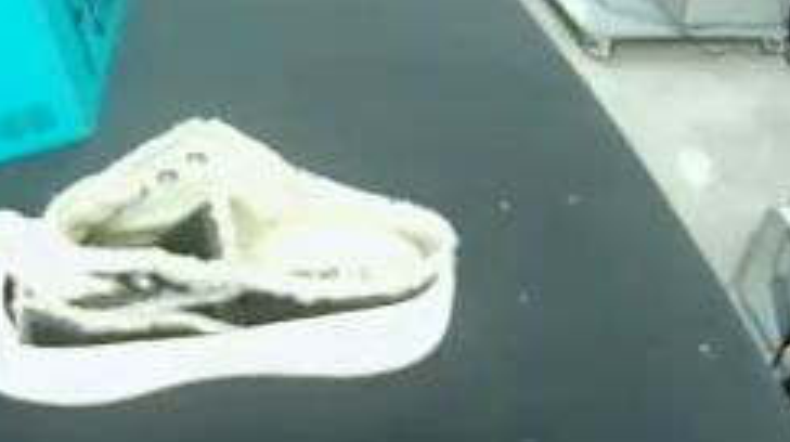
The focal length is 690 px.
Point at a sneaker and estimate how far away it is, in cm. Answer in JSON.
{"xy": [307, 297], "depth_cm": 29.2}
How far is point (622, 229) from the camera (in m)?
0.37
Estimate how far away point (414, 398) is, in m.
0.32
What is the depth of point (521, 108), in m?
0.46
